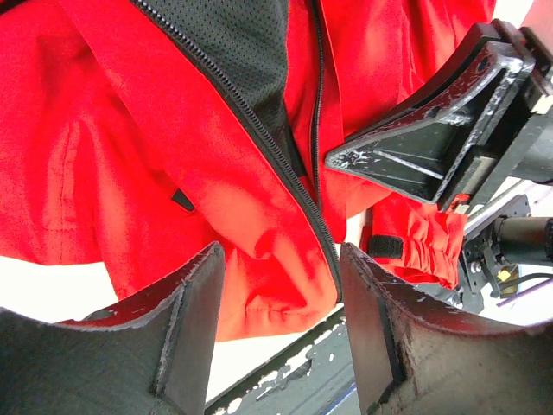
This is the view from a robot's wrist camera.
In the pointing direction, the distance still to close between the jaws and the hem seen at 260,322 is 0.3 in.
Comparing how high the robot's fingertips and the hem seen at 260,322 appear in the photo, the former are higher.
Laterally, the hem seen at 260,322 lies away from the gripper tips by 0.6 in to the left.
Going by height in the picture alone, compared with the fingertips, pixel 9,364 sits lower.
